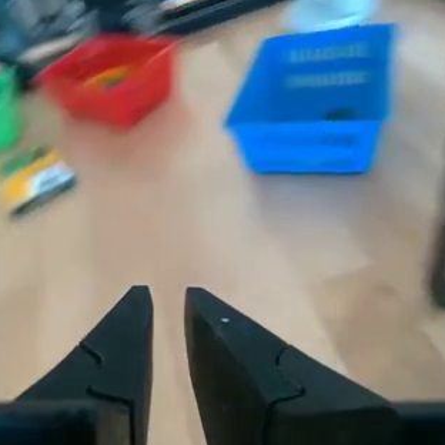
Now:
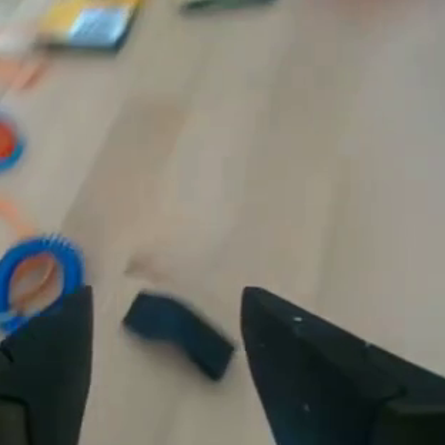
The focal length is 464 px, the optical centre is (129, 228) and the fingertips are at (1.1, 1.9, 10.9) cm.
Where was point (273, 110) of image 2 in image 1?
[100, 261]
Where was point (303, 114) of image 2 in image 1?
[122, 255]
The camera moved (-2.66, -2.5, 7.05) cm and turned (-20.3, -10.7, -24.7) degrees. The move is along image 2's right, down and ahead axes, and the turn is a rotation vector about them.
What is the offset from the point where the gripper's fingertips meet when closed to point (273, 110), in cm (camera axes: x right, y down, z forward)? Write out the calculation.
Match in image 1: (100, 261)
Lens distortion: small
Without the rotation = (100, 261) rotated by (20.3, 10.7, 24.7) degrees = (211, 101)
Disparity in x = 211 - 273 = -62 px
Pixels from centre = 211 - 129 = 82 px
Depth = (focal length · move right - pixels from centre · move ahead) / disparity = (464 · (-2.66) - 82 · 7.05) / (-62) = (-1234.24 - 578.1) / (-62) = -1812.34 / (-62) = 29.2 cm
Right of the camera = (x - centre x) · depth / focal length = (273 - 129) · 29.2 / 464 = 9.1 cm
Down from the camera = (y - centre y) · depth / focal length = (110 - 228) · 29.2 / 464 = -7.4 cm
From the fingertips = (right, down, depth) - fingertips = (9.1, -7.4, 29.2) - (1.1, 1.9, 10.9) = (8.0, -9.3, 18.3) cm
Between the fingers? no
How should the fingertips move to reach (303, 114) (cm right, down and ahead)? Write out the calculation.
Match in image 1: (122, 255)
Lens distortion: small
Without the rotation = (122, 255) rotated by (20.3, 10.7, 24.7) degrees = (235, 104)
Disparity in x = 235 - 303 = -68 px
Pixels from centre = 235 - 129 = 106 px
Depth = (focal length · move right - pixels from centre · move ahead) / disparity = (464 · (-2.66) - 106 · 7.05) / (-68) = (-1234.24 - 747.3) / (-68) = -1981.54 / (-68) = 29.1 cm
Right of the camera = (x - centre x) · depth / focal length = (303 - 129) · 29.1 / 464 = 10.9 cm
Down from the camera = (y - centre y) · depth / focal length = (114 - 228) · 29.1 / 464 = -7.1 cm
From the fingertips = (right, down, depth) - fingertips = (10.9, -7.1, 29.1) - (1.1, 1.9, 10.9) = (9.8, -9.0, 18.2) cm
Between the fingers? no
